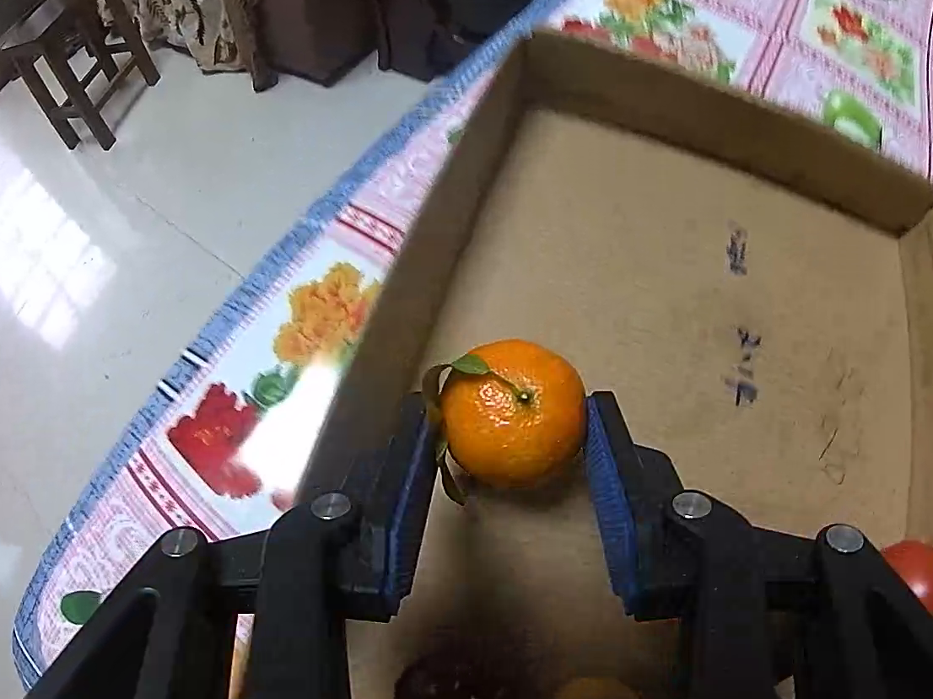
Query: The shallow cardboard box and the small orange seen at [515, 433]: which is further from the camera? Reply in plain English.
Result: Between the shallow cardboard box and the small orange seen at [515, 433], the object deeper in the scene is the shallow cardboard box.
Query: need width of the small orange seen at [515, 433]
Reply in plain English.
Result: The small orange seen at [515, 433] has a width of 3.1 cm.
